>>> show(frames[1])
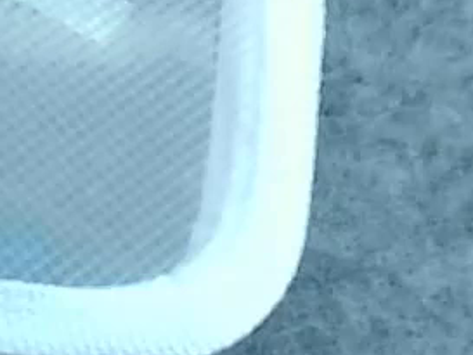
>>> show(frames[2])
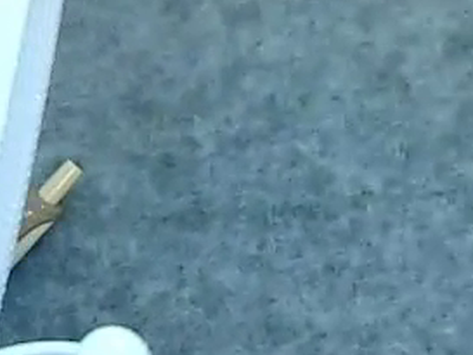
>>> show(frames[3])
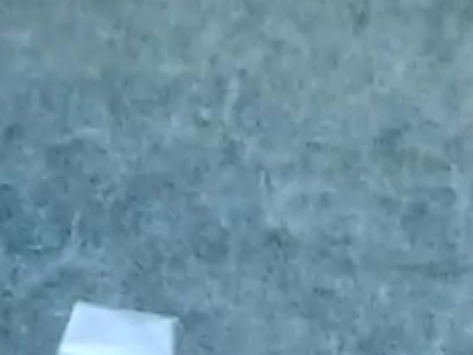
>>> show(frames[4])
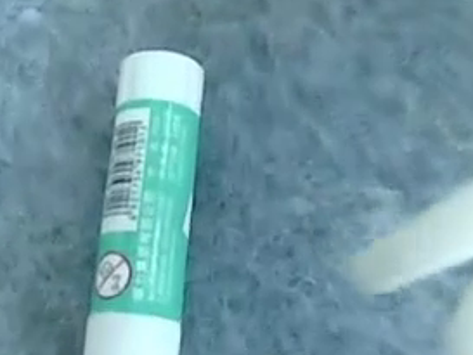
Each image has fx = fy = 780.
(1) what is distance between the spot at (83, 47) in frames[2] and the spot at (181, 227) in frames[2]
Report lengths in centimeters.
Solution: 5.7 centimetres
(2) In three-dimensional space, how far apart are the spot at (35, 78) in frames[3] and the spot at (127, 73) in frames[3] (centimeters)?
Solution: 2.8 centimetres
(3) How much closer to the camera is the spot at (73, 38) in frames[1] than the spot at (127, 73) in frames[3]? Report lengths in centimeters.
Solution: 8.6 centimetres
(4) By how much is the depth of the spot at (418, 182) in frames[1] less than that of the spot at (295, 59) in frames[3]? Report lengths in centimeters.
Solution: 7.8 centimetres
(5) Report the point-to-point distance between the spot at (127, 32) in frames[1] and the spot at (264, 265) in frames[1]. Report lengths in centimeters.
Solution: 5.7 centimetres
